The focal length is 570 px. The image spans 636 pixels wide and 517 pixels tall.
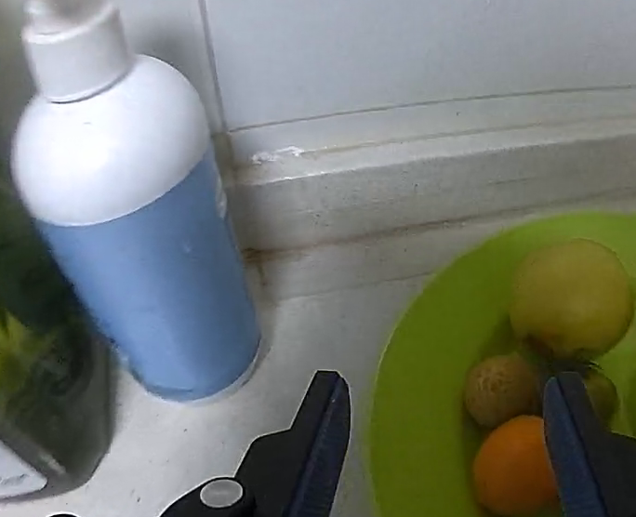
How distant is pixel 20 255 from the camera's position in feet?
0.546

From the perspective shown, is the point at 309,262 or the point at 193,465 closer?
the point at 193,465

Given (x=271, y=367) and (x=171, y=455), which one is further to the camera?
(x=271, y=367)

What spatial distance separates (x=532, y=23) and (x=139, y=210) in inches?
7.07

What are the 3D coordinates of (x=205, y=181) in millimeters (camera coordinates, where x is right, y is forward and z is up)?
(-33, 162, 22)

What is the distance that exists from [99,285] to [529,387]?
0.487ft

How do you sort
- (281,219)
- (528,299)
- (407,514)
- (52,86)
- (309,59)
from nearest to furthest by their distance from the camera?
1. (52,86)
2. (407,514)
3. (528,299)
4. (309,59)
5. (281,219)

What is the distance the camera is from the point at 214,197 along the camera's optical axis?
0.169m

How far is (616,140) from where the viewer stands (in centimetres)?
25.6

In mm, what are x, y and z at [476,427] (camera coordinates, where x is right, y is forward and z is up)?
(57, 198, -63)

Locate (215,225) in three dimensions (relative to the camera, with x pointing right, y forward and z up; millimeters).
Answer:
(-32, 173, 10)

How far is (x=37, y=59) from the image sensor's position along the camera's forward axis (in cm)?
12.7

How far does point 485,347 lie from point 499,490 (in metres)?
0.066

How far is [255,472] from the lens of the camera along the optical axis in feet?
0.300

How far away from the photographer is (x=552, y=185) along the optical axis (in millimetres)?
273

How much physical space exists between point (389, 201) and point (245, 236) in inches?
2.75

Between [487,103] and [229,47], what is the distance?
120 millimetres

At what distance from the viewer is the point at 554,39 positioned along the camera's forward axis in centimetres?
22.6

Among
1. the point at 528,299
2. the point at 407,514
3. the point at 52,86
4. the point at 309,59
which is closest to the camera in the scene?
the point at 52,86

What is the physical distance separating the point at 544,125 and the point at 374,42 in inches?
3.87

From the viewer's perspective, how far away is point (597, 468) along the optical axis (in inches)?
3.10

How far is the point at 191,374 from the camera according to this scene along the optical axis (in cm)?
20.3
